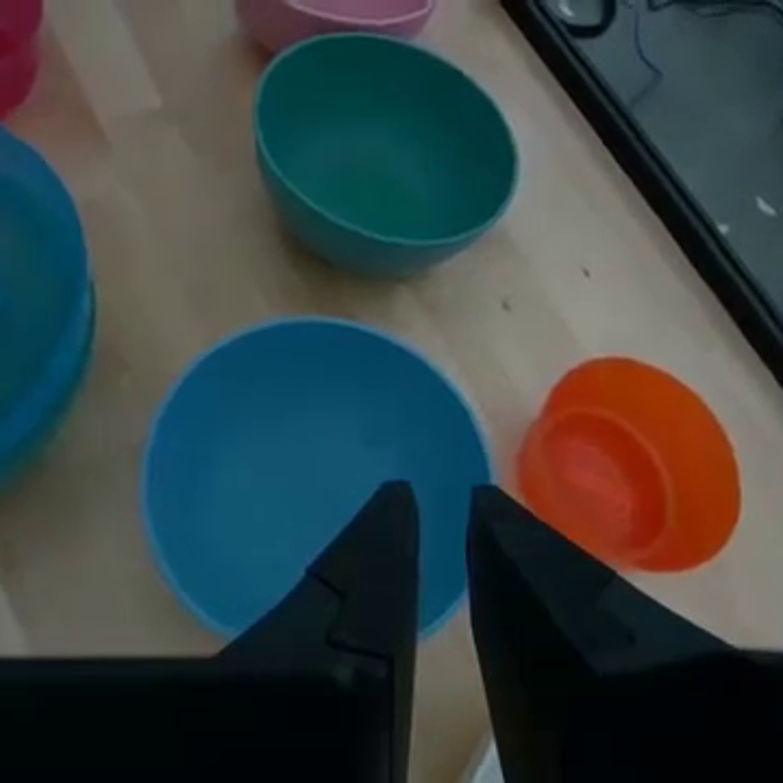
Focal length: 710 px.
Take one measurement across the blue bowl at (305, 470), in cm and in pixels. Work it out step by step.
Real span ≈ 15.0 cm
Edges: (142, 477), (490, 477)
Span in the image = 490 − 142 = 348 px
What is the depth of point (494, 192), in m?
0.399
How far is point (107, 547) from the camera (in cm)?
32.8
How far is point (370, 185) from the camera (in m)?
0.445
